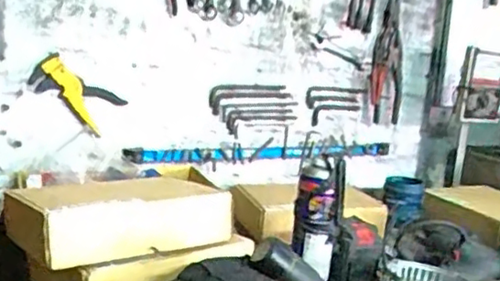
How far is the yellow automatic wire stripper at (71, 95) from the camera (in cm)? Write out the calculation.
Endpoints: (50, 54), (122, 106)
Real span ≈ 16.7 cm
Span in the image = √((122 − 50)² + (106 − 54)²) = 89 px
Focal length ≈ 630 px
Depth = focal length × real span ÷ span in the image = 630 × 16.7 ÷ 89 = 118.2 cm
